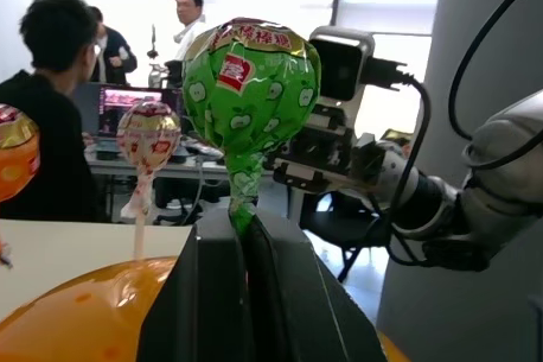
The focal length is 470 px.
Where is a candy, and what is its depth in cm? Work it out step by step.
Location: (249, 88)
Edge pixels: (183, 86), (285, 142)
Span in pixels = √((285 − 183)² + (142 − 86)²) = 116 px
Physical span ≈ 2.5 cm
Depth = focal length × physical span ÷ span in pixels = 470 × 2.5 ÷ 116 = 10.1 cm
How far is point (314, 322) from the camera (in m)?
0.06
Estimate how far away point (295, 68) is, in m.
0.10
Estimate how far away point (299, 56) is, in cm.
10.1
